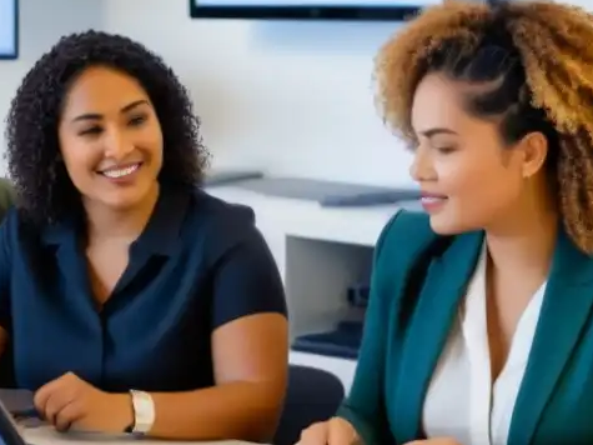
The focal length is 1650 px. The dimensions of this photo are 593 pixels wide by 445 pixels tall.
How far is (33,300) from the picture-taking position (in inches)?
96.7

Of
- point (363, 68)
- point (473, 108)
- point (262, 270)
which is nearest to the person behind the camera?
point (473, 108)

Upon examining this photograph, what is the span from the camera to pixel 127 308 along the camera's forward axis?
2434mm

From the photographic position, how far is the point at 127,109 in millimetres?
2492

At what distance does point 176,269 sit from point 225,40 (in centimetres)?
251

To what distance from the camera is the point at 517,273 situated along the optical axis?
2127mm

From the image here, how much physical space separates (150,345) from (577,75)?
2.46 feet

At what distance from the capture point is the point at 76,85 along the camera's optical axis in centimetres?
251

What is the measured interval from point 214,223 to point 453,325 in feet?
1.60

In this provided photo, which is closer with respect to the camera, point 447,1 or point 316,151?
point 447,1

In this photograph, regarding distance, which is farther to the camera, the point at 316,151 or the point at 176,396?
the point at 316,151

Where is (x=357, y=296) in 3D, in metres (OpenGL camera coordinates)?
(0.16, -0.20, -4.39)

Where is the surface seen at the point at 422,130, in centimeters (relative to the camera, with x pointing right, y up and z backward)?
(16, 12, -213)

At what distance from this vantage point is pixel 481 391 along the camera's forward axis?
209 centimetres

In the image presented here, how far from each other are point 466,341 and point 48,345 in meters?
0.67

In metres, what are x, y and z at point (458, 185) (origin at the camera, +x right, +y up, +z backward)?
(0.20, 0.05, -2.06)

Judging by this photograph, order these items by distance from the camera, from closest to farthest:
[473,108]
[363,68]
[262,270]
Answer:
[473,108]
[262,270]
[363,68]

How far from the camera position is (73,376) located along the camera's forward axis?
2274 mm

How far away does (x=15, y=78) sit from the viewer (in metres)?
5.50

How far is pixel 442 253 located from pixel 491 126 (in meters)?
0.20

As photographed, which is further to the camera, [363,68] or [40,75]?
[363,68]

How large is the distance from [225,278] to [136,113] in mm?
291

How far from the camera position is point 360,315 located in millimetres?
4377
